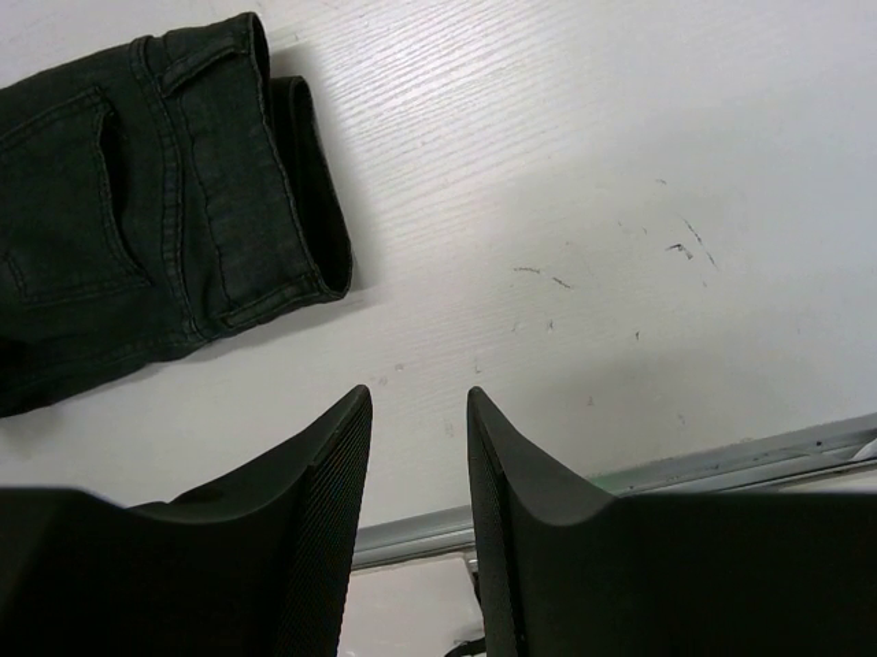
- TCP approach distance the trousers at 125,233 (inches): 5.9
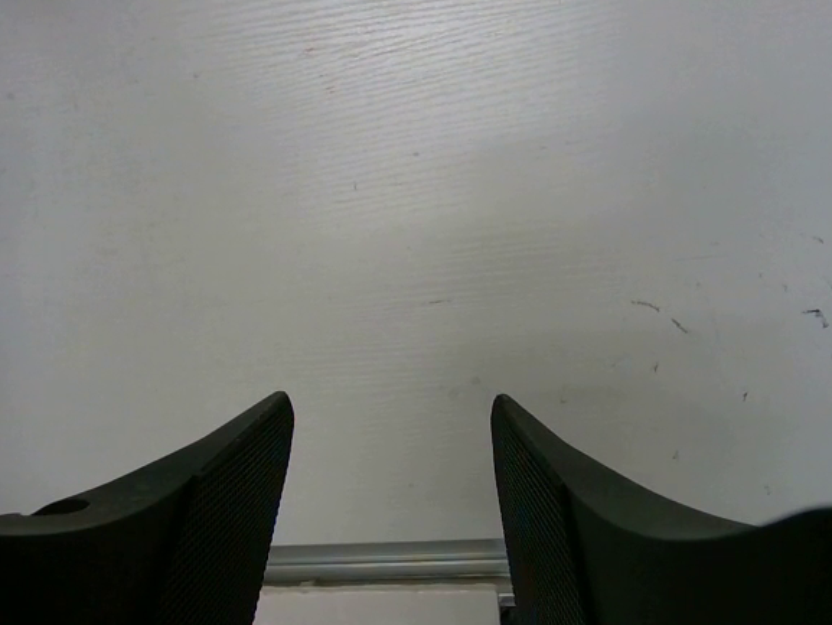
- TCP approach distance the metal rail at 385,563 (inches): 1.6
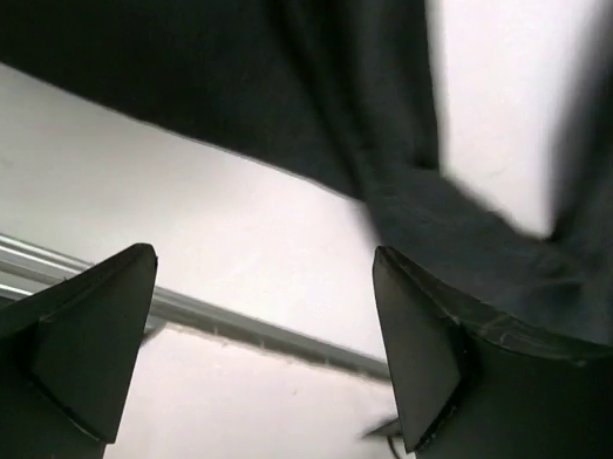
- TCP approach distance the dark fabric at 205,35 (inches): 3.5
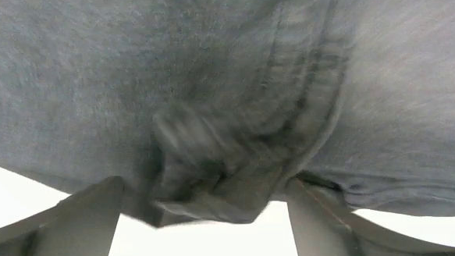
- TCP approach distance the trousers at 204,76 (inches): 1.9
